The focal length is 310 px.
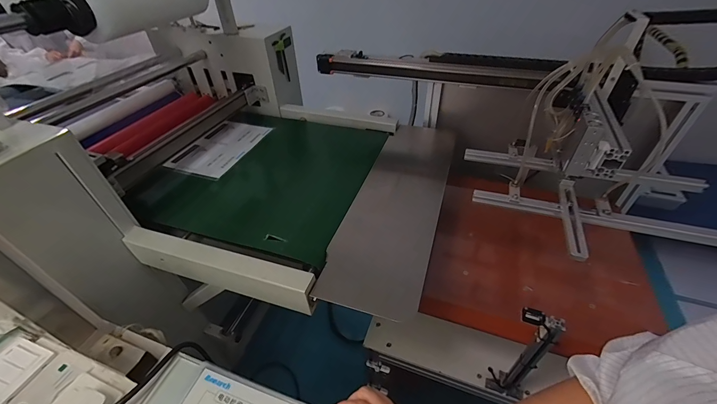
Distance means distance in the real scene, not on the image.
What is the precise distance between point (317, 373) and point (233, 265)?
0.855 meters

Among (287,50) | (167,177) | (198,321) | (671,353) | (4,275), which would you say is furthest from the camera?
(287,50)

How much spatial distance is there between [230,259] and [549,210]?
60.0 cm

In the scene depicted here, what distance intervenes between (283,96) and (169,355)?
856 millimetres

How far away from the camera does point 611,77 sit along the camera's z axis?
704 millimetres

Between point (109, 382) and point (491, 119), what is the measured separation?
1.035 m

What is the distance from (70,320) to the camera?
44.6cm

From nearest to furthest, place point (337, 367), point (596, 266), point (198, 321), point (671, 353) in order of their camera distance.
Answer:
point (671, 353), point (596, 266), point (198, 321), point (337, 367)

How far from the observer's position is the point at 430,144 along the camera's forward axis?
1.019 meters

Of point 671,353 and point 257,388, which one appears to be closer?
point 671,353

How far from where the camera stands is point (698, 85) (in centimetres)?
71.6

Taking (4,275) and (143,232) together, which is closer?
(4,275)

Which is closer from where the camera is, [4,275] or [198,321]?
[4,275]

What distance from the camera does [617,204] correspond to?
0.898 m

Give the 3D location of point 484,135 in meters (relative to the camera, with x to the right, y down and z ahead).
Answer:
(0.406, -0.213, 0.985)

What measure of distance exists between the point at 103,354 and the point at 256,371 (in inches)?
31.43

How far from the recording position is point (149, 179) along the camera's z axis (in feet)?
2.626

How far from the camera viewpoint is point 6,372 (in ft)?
1.522

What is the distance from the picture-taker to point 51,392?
44.5 cm

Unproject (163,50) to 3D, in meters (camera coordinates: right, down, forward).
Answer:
(-0.704, -0.546, 1.106)

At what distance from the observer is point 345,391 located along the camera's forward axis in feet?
3.926

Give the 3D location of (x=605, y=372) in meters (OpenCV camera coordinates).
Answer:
(0.252, 0.173, 0.312)

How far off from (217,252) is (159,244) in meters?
0.121
